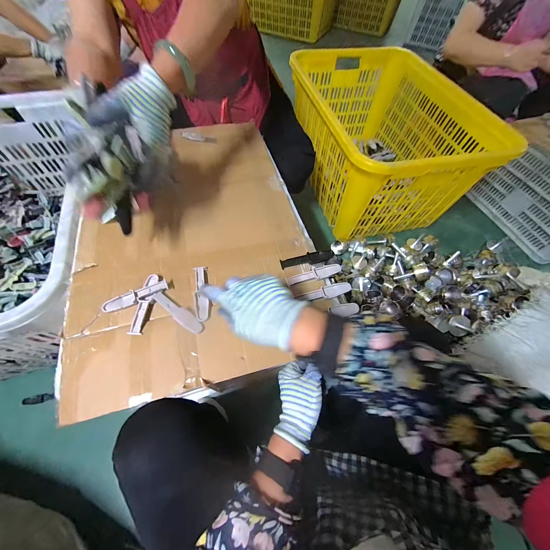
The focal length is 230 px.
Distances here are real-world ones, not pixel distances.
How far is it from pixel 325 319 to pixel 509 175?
4.776 ft

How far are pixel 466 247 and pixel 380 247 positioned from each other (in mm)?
485

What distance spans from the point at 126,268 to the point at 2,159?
2.990ft

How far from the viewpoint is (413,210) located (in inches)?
37.20

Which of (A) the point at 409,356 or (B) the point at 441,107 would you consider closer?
(A) the point at 409,356

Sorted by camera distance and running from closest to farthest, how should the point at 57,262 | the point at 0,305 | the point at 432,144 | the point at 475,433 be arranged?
the point at 475,433 → the point at 57,262 → the point at 0,305 → the point at 432,144

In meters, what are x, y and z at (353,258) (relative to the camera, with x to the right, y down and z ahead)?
(0.303, -0.063, 0.905)

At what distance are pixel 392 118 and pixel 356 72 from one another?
11.58 inches

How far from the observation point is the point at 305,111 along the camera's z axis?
102.6 centimetres

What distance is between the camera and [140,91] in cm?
34.4

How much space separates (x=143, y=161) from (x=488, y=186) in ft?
5.11

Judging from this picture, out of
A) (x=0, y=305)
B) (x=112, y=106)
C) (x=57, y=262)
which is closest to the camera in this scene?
(x=112, y=106)

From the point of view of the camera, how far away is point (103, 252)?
1.451 ft

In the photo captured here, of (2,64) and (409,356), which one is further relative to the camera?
(2,64)

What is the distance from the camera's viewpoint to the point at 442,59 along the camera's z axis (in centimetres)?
109.7

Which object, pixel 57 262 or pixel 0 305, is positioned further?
pixel 0 305

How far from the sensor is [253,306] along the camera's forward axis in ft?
0.92

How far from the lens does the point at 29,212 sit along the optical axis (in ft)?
2.66

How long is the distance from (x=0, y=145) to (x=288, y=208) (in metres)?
1.08

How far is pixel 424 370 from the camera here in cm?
22.9

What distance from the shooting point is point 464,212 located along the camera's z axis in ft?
3.94

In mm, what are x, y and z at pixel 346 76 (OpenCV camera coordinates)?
(361, -994, 1178)

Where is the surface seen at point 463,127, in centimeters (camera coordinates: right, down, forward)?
(75.0, -59.0, 93.7)
